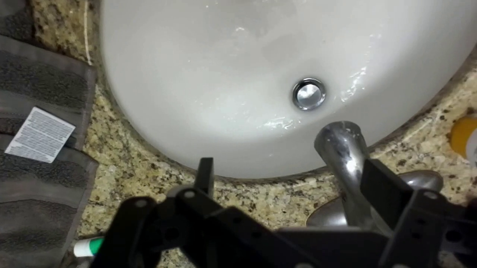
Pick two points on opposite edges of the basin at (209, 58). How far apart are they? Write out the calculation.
Physical size ≈ 35.7 cm
Opposite edges: (111, 89), (440, 89)
Apparent size = 440 − 111 = 329 px
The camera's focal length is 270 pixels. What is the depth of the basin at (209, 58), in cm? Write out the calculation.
Distance from the camera = focal length × physical size / apparent size = 270 × 35.7 / 329 = 29.3 cm
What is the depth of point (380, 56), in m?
0.282
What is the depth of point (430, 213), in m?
0.099
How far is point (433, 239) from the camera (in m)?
0.084
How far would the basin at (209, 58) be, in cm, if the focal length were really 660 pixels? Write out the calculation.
Distance from the camera = focal length × physical size / apparent size = 660 × 35.7 / 329 = 71.6 cm
